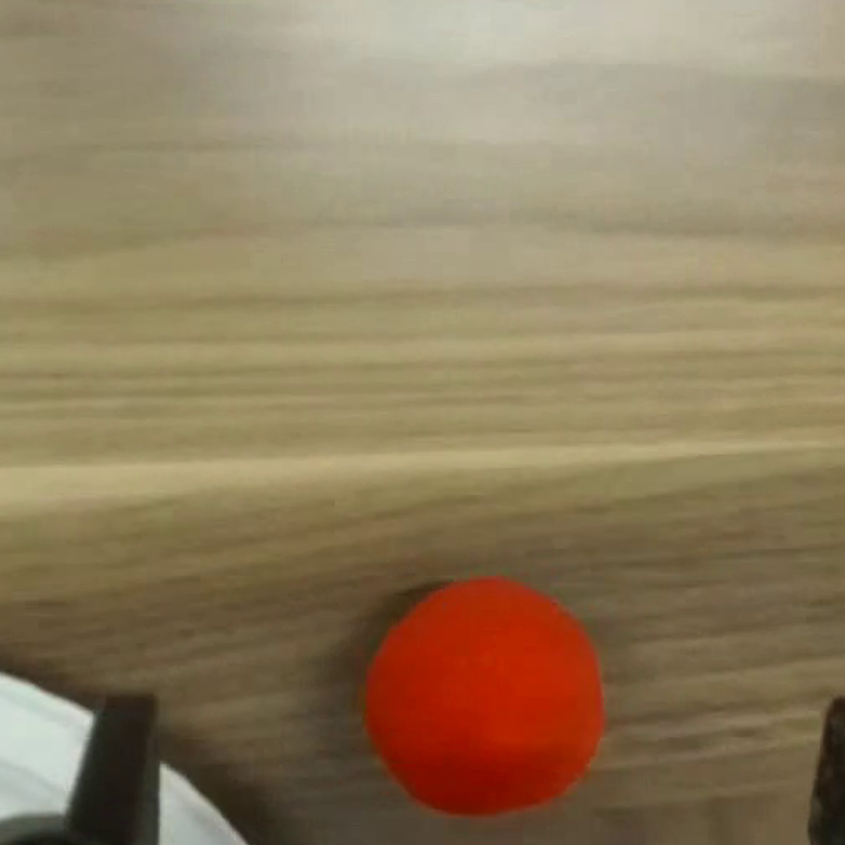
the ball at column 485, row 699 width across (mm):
44
